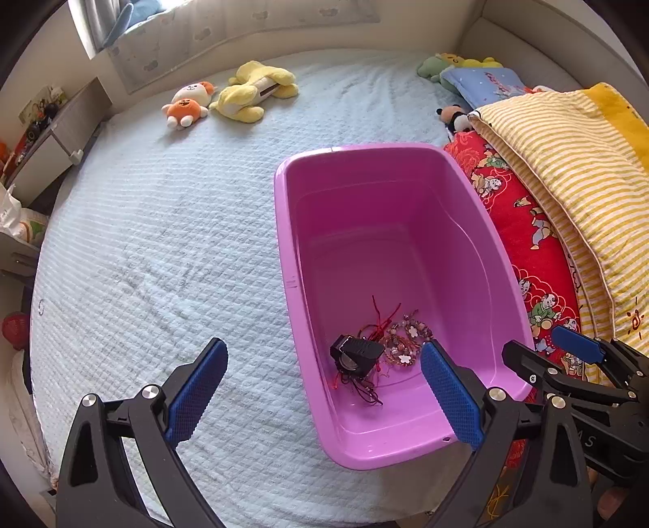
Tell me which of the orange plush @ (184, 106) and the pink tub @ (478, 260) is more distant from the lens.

I'd go with the orange plush.

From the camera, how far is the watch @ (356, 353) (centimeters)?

32.0 centimeters from the camera.

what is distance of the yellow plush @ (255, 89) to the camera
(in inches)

Depth: 20.1 inches.

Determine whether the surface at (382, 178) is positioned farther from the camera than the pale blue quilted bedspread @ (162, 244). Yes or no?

No

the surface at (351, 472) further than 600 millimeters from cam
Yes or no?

No

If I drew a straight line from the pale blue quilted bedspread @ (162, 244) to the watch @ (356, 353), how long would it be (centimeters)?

The distance is about 44.2 centimeters.

